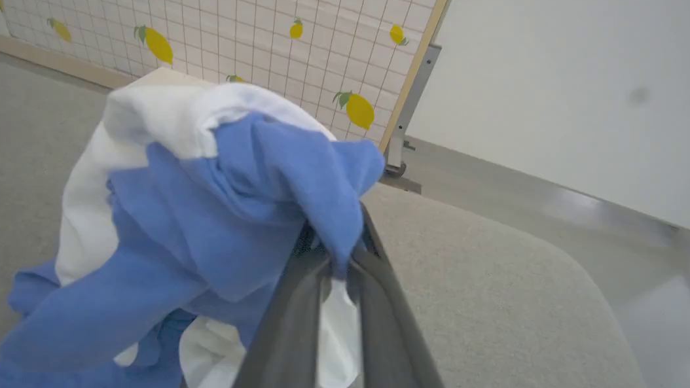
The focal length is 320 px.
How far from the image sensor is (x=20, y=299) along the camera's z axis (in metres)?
0.190

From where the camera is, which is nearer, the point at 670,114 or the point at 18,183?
the point at 18,183

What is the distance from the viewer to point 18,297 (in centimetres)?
19.1

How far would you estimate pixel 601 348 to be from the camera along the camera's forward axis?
0.340 metres

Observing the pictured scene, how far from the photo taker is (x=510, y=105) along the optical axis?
92.1 centimetres

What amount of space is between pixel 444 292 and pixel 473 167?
90.5 cm

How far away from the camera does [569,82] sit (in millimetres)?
851

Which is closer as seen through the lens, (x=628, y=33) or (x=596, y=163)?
(x=628, y=33)

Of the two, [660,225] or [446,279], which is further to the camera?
[660,225]

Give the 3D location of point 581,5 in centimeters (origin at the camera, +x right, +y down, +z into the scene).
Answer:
(55.1, -43.9, 73.5)

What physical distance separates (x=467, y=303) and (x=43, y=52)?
1.345 meters

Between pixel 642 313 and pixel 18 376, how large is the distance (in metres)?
1.211

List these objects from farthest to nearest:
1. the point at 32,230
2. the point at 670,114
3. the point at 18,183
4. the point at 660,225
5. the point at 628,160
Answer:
the point at 660,225 > the point at 628,160 > the point at 670,114 > the point at 18,183 > the point at 32,230

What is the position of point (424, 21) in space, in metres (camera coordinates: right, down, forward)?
(0.168, -0.366, 0.668)

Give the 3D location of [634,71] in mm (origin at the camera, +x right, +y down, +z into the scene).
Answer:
(725, -307, 804)

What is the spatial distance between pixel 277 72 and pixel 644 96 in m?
0.954

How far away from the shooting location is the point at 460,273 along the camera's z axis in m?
0.346

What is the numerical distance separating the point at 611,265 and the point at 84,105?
1297 mm

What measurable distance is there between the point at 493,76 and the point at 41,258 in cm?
98.3

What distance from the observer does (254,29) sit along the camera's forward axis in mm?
746

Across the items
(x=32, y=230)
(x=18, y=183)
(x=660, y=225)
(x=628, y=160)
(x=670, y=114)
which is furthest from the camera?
(x=660, y=225)

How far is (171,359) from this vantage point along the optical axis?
0.205m

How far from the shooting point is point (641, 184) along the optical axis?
997mm
